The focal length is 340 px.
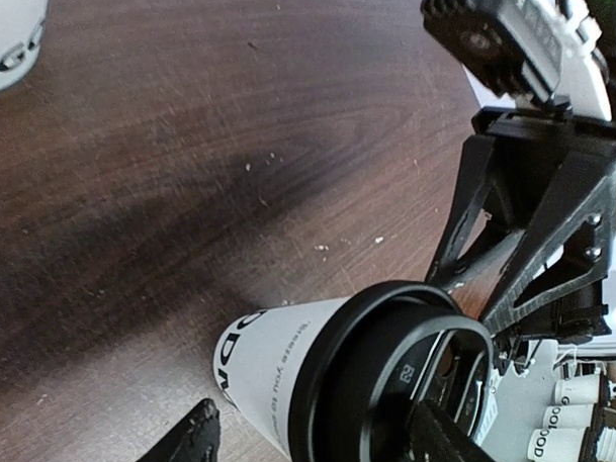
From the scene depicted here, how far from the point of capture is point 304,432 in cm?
8.3

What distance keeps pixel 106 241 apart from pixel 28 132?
77 millimetres

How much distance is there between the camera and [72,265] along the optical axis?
0.145m

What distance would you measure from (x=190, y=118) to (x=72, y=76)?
8.1 cm

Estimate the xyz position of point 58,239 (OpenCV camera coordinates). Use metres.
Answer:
(-0.127, 0.003, 0.142)

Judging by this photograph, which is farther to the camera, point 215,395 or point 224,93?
point 224,93

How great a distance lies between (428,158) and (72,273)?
0.338m

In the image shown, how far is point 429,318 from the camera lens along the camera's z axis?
0.319ft

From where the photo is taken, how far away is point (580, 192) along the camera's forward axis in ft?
0.322

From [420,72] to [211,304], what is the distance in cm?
36.5

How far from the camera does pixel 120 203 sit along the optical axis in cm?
16.5

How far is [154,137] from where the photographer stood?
18.1 cm

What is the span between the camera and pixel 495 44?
9.0 cm

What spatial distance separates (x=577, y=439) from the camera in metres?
0.376

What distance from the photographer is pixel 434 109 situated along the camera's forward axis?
0.380m

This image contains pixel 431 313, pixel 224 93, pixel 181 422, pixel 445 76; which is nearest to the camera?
pixel 181 422

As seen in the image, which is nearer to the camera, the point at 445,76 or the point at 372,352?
the point at 372,352

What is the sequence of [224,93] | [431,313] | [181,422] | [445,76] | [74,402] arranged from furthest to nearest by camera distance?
[445,76] → [224,93] → [74,402] → [431,313] → [181,422]

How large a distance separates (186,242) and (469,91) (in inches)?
19.36

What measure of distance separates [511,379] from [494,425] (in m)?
0.078

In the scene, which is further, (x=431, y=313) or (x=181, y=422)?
(x=431, y=313)

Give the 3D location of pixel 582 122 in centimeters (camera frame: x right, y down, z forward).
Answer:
(12.0, -4.9, 11.2)

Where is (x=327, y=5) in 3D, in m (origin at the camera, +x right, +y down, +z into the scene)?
(0.019, -0.232, 0.298)
